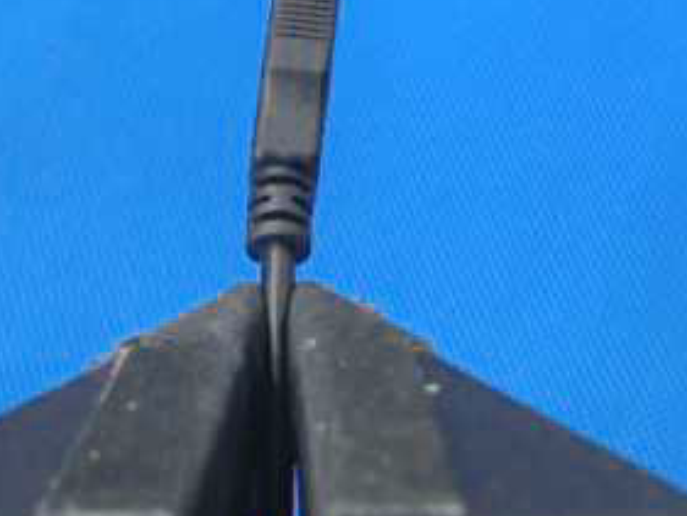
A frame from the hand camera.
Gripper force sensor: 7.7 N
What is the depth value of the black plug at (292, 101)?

about 161 mm

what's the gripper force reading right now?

7.7 N

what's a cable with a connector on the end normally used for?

Carrying power or data between devices

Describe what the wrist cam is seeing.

Two dark gripper fingers are pinching a black cable just below its moulded connector, over a plain blue textured surface.

